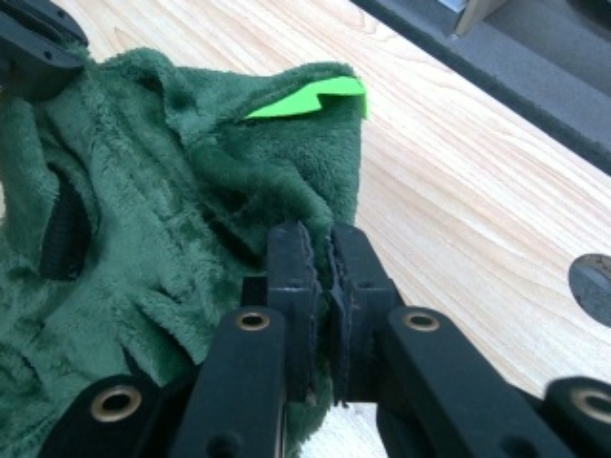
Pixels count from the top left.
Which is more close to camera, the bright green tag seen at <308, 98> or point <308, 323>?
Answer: point <308, 323>
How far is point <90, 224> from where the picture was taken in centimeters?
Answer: roughly 13.8 cm
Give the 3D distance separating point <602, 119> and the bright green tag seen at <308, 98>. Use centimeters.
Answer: roughly 128.7 cm
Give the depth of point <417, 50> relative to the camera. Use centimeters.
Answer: roughly 35.0 cm
